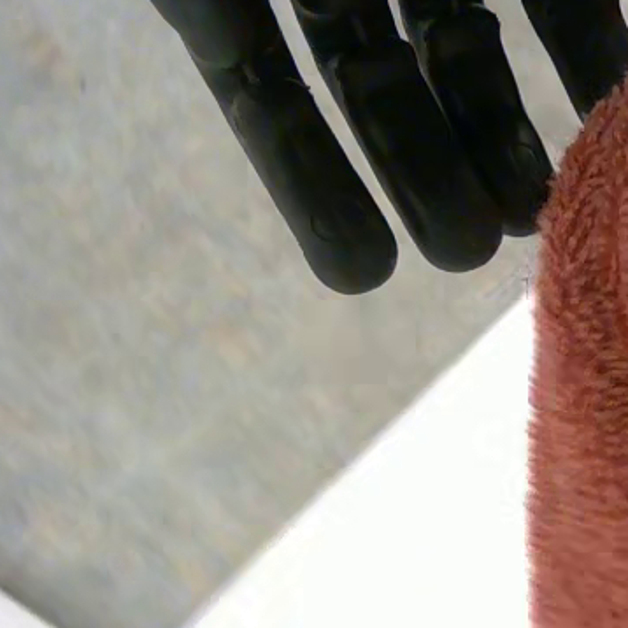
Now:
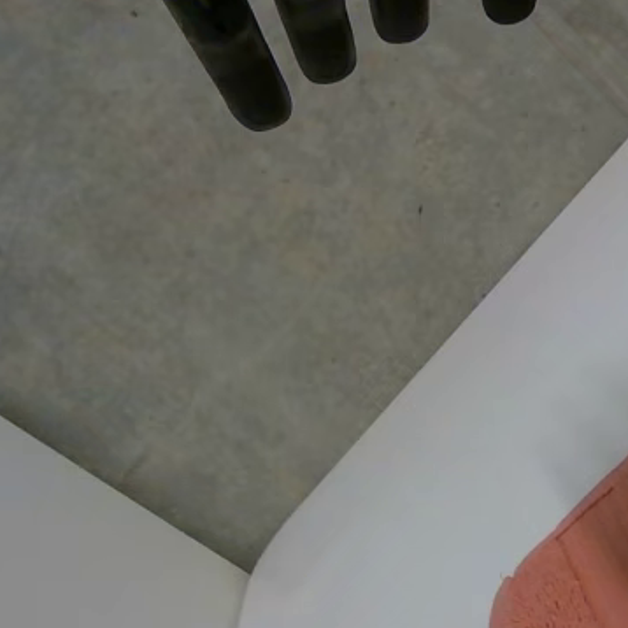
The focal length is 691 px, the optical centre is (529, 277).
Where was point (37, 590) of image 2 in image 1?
out of view
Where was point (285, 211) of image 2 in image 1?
[220, 299]
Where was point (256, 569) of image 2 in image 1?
out of view
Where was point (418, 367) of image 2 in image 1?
[345, 466]
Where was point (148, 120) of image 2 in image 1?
[84, 196]
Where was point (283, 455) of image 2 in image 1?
[191, 553]
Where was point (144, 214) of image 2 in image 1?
[68, 293]
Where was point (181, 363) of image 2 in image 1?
[90, 451]
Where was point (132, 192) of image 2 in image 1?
[58, 268]
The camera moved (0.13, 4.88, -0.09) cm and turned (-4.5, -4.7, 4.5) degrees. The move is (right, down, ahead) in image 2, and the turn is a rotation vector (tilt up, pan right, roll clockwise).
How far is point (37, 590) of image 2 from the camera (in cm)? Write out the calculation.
Match in image 1: out of view, so can't triangulate
Depth: about 44.5 cm
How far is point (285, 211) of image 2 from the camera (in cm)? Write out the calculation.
Match in image 1: (220, 299)
Lens distortion: small
Without the rotation = (220, 299) rotated by (4.5, 4.7, -4.5) degrees = (286, 266)
Parallax in y = 266 - 211 = 55 px
Pixels from centre = 266 - 277 = -11 px
Depth = (focal length * move down - pixels from centre * move ahead) / parallax = (691 * 4.88 - (-11) * (-0.09)) / 55 = (3372.08 - 0.99) / 55 = 3371.09 / 55 = 61.3 cm
